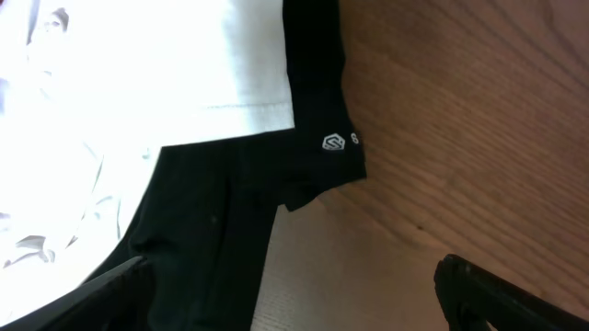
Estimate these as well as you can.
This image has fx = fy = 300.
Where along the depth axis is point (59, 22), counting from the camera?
20.3 cm from the camera.
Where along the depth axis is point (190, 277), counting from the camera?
The camera is 24.4 cm from point (190, 277).
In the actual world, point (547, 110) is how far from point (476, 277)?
That's roughly 28.2 cm.
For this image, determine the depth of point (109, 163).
22.5 cm from the camera.
